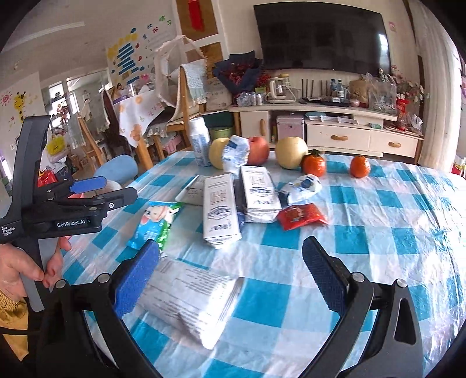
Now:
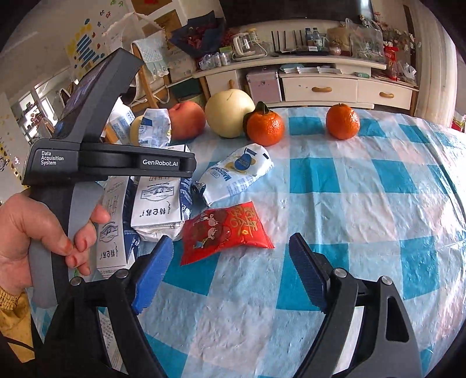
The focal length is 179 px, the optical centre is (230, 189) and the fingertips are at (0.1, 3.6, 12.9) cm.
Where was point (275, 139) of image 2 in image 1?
[321, 173]
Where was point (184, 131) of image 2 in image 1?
[256, 158]
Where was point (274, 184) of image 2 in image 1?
[323, 197]
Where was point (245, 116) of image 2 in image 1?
[303, 156]
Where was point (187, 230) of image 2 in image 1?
[282, 214]
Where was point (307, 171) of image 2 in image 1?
[340, 192]
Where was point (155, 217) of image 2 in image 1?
[263, 204]
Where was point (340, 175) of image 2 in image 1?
[357, 196]
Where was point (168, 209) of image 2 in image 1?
[271, 201]
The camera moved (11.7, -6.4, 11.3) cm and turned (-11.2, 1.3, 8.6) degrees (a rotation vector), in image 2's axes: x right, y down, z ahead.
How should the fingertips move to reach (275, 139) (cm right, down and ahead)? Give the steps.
In image 1: (321, 173)
Lens distortion: too large to triangulate
Depth by eye ≈ 22.7 cm
Right of the camera ≈ 6.1 cm
Down from the camera ≈ -6.7 cm
Offset = (right, down, depth) - fingertips = (6.1, -6.7, 22.7) - (0.1, 3.6, 12.9) = (6.0, -10.3, 9.8) cm
Would closing now pinch that exact spot? no
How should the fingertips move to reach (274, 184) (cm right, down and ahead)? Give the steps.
In image 1: (323, 197)
Lens distortion: too large to triangulate
Depth by eye ≈ 19.1 cm
Right of the camera = (x - centre x) · depth / focal length = (274 - 230) · 19.1 / 179 = 4.7 cm
Down from the camera = (y - centre y) · depth / focal length = (184 - 189) · 19.1 / 179 = -0.5 cm
Offset = (right, down, depth) - fingertips = (4.7, -0.5, 19.1) - (0.1, 3.6, 12.9) = (4.6, -4.1, 6.2) cm
Would closing now pinch that exact spot? no
